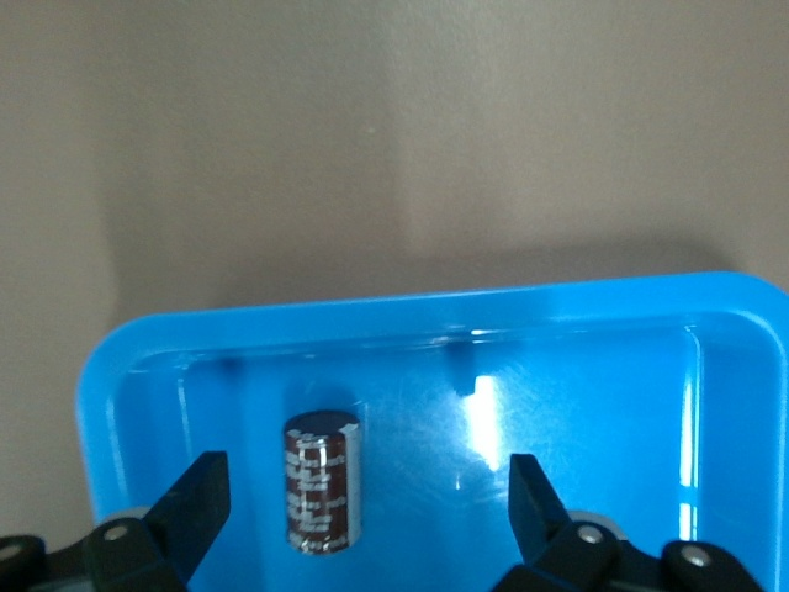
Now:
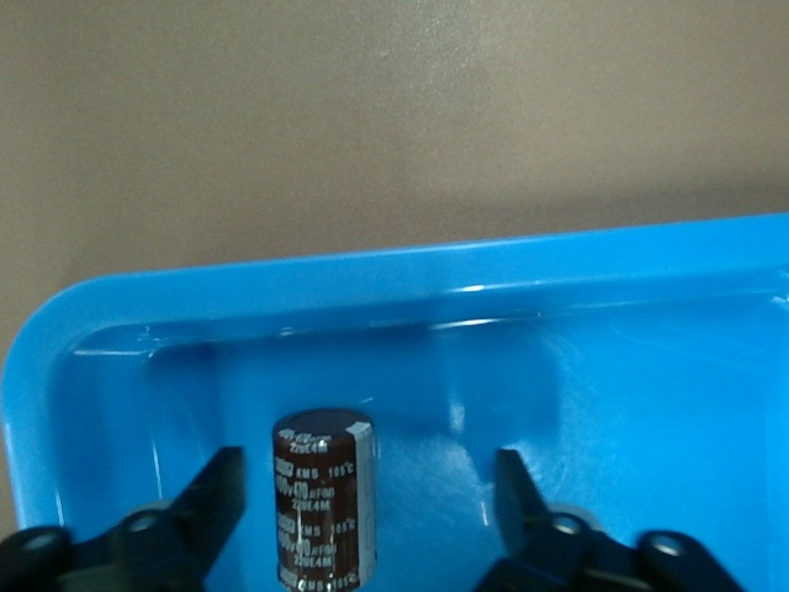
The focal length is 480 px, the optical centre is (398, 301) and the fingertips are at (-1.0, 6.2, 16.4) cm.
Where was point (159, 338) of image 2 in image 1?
[193, 356]
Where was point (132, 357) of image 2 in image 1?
[173, 370]
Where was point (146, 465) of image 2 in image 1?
[183, 451]
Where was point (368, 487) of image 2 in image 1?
[356, 473]
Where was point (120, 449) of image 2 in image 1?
[163, 439]
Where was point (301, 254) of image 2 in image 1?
[304, 300]
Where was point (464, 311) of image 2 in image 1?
[439, 337]
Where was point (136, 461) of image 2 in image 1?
[176, 448]
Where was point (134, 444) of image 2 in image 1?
[176, 435]
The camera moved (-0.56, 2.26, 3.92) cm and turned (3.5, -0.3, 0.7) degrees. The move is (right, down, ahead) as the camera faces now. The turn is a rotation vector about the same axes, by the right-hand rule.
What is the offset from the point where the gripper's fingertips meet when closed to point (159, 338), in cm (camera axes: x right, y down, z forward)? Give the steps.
In image 1: (193, 356)
Lens distortion: small
Without the rotation = (193, 356) rotated by (-3.5, 0.3, -0.7) degrees = (195, 388)
Parallax in y = 388 - 338 = 50 px
Pixels from centre = 388 - 301 = 87 px
Depth = (focal length * move down - pixels from centre * move ahead) / parallax = (480 * 2.26 - 87 * 3.92) / 50 = (1084.8 - 341.04) / 50 = 743.76 / 50 = 14.9 cm
Right of the camera = (x - centre x) * depth / focal length = (159 - 398) * 14.9 / 480 = -7.4 cm
Down from the camera = (y - centre y) * depth / focal length = (338 - 301) * 14.9 / 480 = 1.1 cm
From the fingertips = (right, down, depth) - fingertips = (-7.4, 1.1, 14.9) - (-1.0, 6.2, 16.4) = (-6.4, -5.1, -1.5) cm
Between the fingers? no
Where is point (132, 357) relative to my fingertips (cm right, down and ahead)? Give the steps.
In image 1: (173, 370)
Lens distortion: small
Without the rotation = (173, 370) rotated by (-3.5, 0.3, -0.7) degrees = (175, 403)
Parallax in y = 403 - 357 = 46 px
Pixels from centre = 403 - 301 = 102 px
Depth = (focal length * move down - pixels from centre * move ahead) / parallax = (480 * 2.26 - 102 * 3.92) / 46 = (1084.8 - 399.84) / 46 = 684.96 / 46 = 14.9 cm
Right of the camera = (x - centre x) * depth / focal length = (132 - 398) * 14.9 / 480 = -8.3 cm
Down from the camera = (y - centre y) * depth / focal length = (357 - 301) * 14.9 / 480 = 1.7 cm
From the fingertips = (right, down, depth) - fingertips = (-8.3, 1.7, 14.9) - (-1.0, 6.2, 16.4) = (-7.3, -4.5, -1.5) cm
Between the fingers? no
